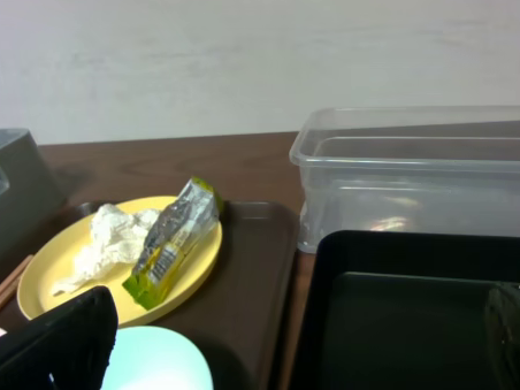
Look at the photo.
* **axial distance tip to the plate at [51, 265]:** 8.7 inches
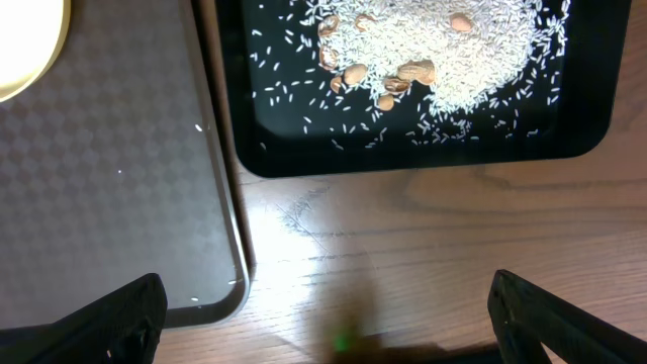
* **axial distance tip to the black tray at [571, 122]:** 7.5 inches
